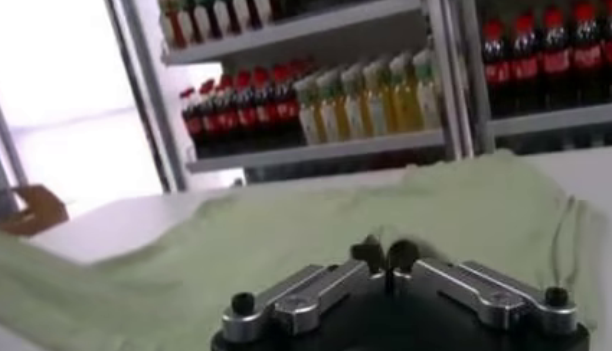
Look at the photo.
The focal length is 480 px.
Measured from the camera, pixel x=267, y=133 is 1.51 m away.
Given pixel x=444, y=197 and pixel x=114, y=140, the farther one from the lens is pixel x=114, y=140.
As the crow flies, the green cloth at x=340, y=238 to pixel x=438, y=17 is 0.70 m.
